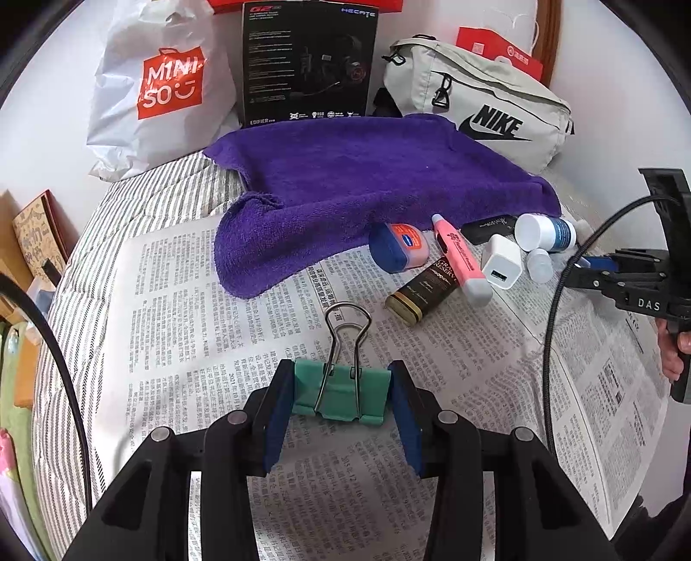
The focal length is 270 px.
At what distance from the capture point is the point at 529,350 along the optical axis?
0.440ft

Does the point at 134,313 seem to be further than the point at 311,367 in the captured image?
Yes

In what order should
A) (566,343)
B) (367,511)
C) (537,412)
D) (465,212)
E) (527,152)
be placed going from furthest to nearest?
(527,152), (465,212), (566,343), (537,412), (367,511)

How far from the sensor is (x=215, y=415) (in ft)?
0.349

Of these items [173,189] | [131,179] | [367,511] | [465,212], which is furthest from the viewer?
[131,179]

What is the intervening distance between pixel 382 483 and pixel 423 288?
109 mm

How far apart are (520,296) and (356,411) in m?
0.150

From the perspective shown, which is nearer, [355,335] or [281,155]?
[355,335]

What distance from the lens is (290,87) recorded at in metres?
0.309

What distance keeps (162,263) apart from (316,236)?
0.116m

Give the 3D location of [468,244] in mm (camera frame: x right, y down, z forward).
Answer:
(106, -46, 200)

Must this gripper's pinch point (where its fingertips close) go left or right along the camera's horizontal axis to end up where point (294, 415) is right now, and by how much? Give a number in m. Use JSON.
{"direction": "left", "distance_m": 0.021}

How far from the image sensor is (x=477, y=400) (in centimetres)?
11.5

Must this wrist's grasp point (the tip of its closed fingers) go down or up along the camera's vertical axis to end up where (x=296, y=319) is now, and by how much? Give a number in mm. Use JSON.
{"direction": "up", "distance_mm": 24}

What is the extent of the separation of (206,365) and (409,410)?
10.1 centimetres

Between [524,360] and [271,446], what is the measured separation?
144mm

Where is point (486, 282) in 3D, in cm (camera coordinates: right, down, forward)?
(8.6, -1.0, 14.0)

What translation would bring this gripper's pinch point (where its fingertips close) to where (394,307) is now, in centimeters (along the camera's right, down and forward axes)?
(3.0, -3.0, 1.9)

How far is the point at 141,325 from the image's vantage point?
0.130 metres

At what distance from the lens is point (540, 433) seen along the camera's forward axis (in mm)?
99

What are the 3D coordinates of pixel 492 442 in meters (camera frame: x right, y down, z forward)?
(0.048, 0.045, 0.065)

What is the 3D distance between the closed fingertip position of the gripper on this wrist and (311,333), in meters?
0.025

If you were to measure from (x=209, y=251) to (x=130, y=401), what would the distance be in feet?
0.379

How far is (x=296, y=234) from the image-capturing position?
149mm

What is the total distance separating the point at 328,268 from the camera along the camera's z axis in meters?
0.171

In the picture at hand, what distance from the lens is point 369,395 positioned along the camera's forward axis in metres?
0.106

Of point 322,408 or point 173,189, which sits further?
point 173,189
